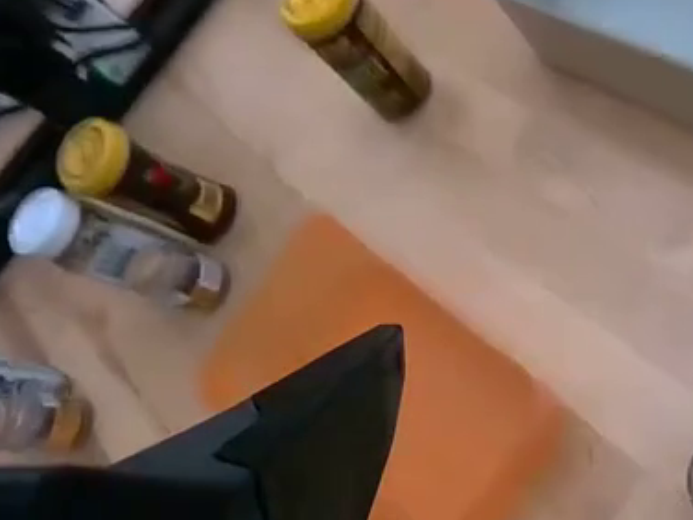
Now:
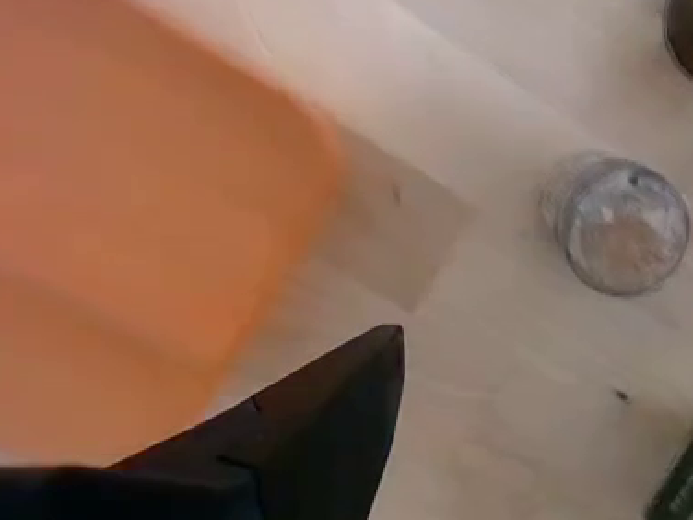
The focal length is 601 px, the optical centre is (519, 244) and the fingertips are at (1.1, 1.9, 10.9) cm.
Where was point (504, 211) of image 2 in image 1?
[666, 476]
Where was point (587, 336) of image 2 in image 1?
out of view
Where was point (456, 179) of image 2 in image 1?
[629, 446]
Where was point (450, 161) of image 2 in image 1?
[626, 433]
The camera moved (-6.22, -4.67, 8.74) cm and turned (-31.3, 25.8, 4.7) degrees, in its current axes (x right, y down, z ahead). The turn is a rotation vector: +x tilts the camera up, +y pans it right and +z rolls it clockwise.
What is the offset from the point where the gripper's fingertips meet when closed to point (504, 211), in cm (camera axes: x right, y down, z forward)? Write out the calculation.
Same point in image 1: (666, 476)
Lens distortion: small
Without the rotation = (666, 476) rotated by (31.3, -25.8, -4.7) degrees = (388, 130)
Shift in x = 388 - 504 = -116 px
Pixels from centre = 388 - 519 = -131 px
Depth = (focal length * move right - pixels from centre * move ahead) / shift = (601 * (-6.22) - (-131) * 8.74) / (-116) = (-3738.22 - (-1144.94)) / (-116) = -2593.28 / (-116) = 22.4 cm
Right of the camera = (x - centre x) * depth / focal length = (504 - 519) * 22.4 / 601 = -0.6 cm
Down from the camera = (y - centre y) * depth / focal length = (211 - 244) * 22.4 / 601 = -1.2 cm
From the fingertips = (right, down, depth) - fingertips = (-0.6, -1.2, 22.4) - (1.1, 1.9, 10.9) = (-1.7, -3.1, 11.5) cm
Between the fingers? no
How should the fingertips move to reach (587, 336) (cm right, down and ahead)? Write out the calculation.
Same point in image 1: out of view, so can't triangulate
Depth by eye ≈ 23.9 cm
Right of the camera = (x - centre x) * depth / focal length = (587 - 519) * 23.9 / 601 = 2.7 cm
Down from the camera = (y - centre y) * depth / focal length = (336 - 244) * 23.9 / 601 = 3.7 cm
From the fingertips = (right, down, depth) - fingertips = (2.7, 3.7, 23.9) - (1.1, 1.9, 10.9) = (1.6, 1.8, 13.0) cm
Between the fingers? no
